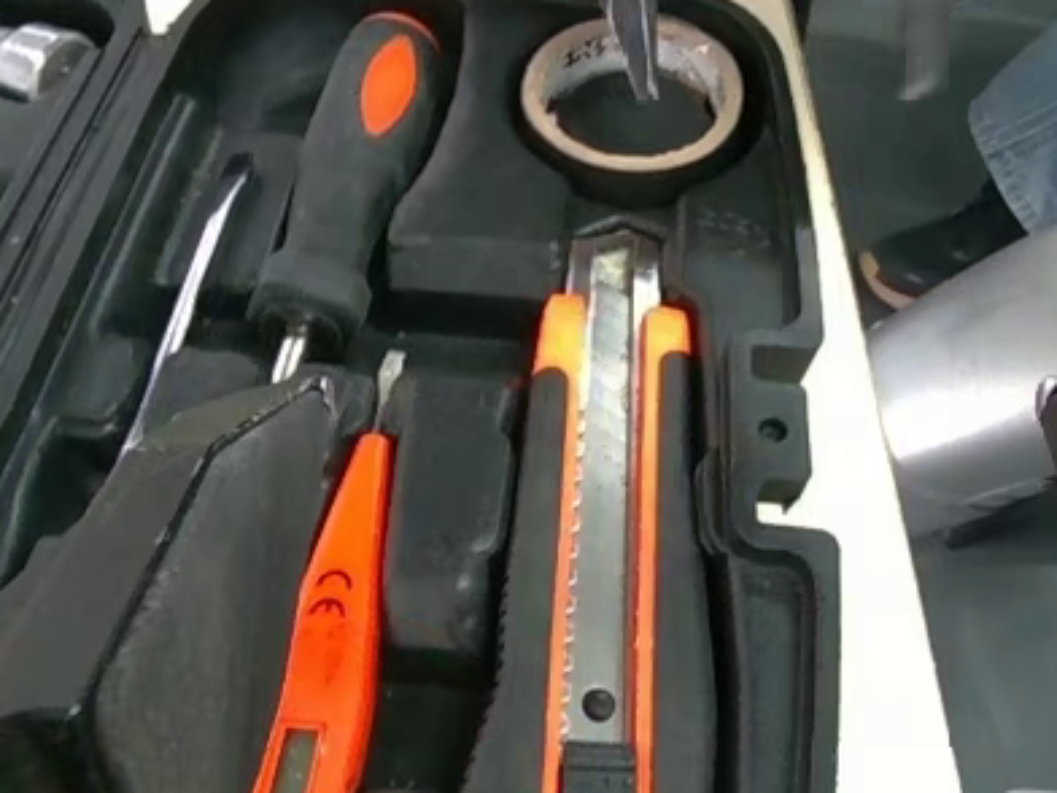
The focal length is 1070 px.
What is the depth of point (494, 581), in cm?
17.5
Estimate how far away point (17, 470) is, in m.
0.18
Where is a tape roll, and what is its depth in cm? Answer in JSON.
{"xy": [578, 55], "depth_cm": 24.3}
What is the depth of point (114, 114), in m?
0.23
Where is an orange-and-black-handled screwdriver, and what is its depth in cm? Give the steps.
Position in the image: (599, 724)
Opposite edges: (505, 591), (708, 623)
Size in the image = sqrt((708 - 505)^2 + (623 - 591)^2) = 206 px
Actual size: about 3.2 cm
Depth = focal length * actual size / size in the image = 1070 * 3.2 / 206 = 16.6 cm
